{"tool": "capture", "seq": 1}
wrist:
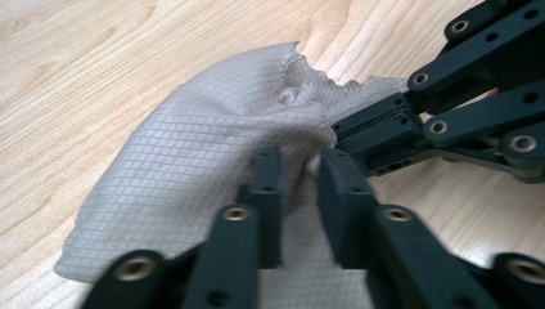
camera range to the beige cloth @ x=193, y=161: 0.087 m
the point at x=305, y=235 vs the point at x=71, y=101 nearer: the point at x=305, y=235
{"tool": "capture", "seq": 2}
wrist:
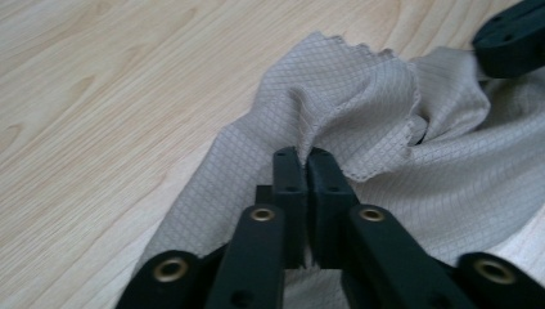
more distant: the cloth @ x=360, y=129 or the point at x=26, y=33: the point at x=26, y=33
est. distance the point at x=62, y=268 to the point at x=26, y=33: 0.184 m
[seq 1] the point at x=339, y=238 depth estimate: 0.073 m
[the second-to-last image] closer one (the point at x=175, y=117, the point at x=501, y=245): the point at x=175, y=117
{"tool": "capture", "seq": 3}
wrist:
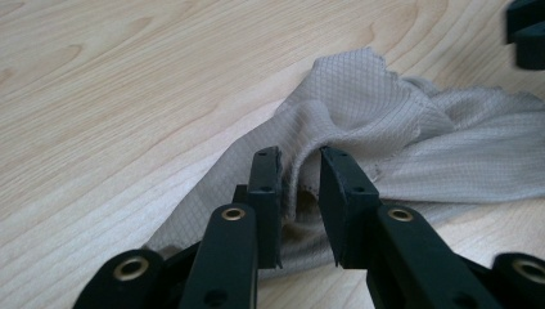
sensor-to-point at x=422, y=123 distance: 0.127 m
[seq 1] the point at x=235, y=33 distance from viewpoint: 0.188 m
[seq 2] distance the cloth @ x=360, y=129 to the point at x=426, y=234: 0.045 m
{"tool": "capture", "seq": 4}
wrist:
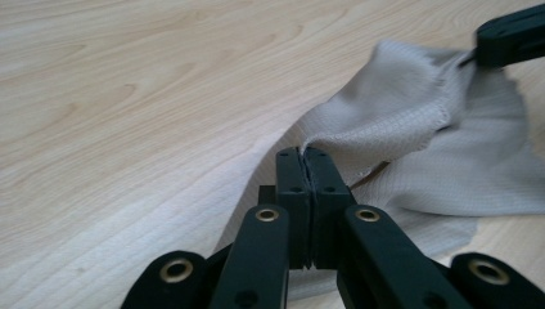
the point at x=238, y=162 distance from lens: 0.189 m
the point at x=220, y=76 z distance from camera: 0.230 m
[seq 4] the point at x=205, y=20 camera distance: 0.267 m
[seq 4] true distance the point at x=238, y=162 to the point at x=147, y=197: 0.061 m
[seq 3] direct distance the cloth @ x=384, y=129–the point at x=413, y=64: 0.103 m
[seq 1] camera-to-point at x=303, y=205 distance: 0.104 m
